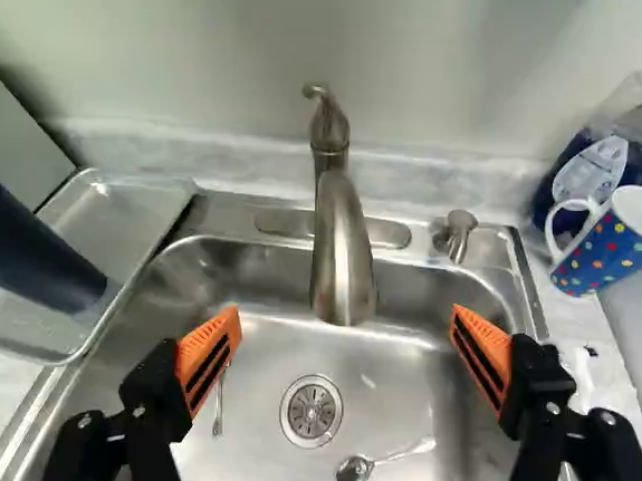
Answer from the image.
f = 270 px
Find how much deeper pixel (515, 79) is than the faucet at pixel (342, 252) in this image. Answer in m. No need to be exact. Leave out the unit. 0.14
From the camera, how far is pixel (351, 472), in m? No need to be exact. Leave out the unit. 0.42
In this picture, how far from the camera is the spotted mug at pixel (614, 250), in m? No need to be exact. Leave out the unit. 0.27
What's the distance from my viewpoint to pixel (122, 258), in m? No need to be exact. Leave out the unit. 0.44
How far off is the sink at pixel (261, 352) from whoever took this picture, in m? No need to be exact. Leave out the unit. 0.54
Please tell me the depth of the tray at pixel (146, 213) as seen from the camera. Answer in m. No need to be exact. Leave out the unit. 0.49
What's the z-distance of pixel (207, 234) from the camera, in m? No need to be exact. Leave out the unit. 0.46
